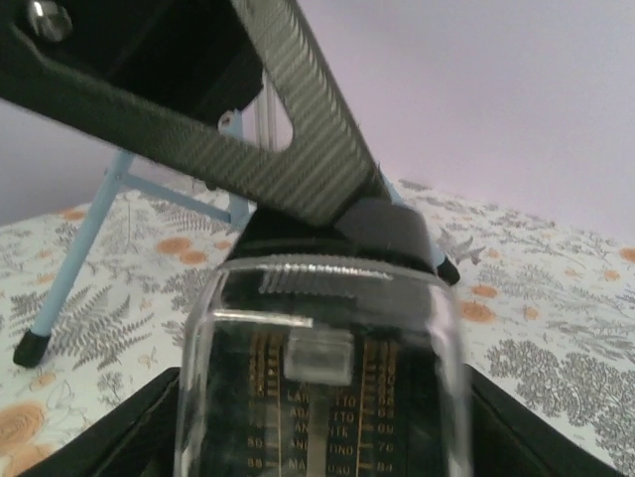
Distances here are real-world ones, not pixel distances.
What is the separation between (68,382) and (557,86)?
582 millimetres

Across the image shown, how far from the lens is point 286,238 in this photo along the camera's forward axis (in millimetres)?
76

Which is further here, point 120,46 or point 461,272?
point 461,272

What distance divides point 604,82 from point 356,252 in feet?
1.772

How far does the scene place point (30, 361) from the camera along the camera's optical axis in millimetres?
310

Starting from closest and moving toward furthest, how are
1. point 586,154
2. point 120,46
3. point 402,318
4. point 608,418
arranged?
point 402,318
point 120,46
point 608,418
point 586,154

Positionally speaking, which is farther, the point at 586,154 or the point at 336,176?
the point at 586,154

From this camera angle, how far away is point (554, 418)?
28.0cm

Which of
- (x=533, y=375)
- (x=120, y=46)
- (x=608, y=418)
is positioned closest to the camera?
(x=120, y=46)

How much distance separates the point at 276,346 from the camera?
6.2cm

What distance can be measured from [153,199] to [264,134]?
29.2 centimetres

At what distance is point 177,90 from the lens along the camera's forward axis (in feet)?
0.365

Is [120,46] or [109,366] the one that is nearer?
[120,46]

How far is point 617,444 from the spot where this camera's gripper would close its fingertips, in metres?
0.267

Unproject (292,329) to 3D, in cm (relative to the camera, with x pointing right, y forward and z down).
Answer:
(-0.4, 6.1, 1.3)

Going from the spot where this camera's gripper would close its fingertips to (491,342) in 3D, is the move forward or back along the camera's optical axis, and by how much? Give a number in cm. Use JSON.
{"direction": "forward", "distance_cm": 25.3}

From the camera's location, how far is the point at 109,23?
8.6cm

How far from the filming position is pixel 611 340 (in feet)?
1.152

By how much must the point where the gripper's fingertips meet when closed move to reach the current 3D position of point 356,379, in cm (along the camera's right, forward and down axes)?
(0.5, -3.3, -1.4)

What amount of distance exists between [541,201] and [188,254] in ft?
1.490

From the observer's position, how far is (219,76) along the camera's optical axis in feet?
0.376

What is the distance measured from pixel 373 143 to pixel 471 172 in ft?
0.575

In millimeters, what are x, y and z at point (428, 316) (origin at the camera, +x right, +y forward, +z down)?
(16, 62, 11)

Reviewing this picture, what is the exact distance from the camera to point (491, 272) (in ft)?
1.452

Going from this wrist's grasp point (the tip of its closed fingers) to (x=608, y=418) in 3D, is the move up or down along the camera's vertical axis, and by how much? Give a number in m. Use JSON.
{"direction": "down", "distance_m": 0.084}

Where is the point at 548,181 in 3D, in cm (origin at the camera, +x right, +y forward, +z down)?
(29.7, 54.9, -7.3)

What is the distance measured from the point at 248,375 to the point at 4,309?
1.383ft
